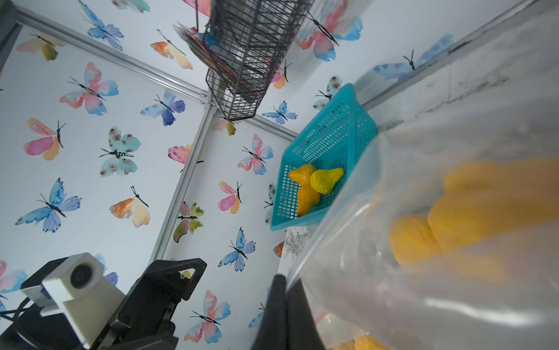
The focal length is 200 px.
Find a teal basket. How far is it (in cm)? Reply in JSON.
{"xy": [334, 139], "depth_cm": 53.4}
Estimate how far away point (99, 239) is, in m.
0.580
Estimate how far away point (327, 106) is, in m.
0.459
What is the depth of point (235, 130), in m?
0.748
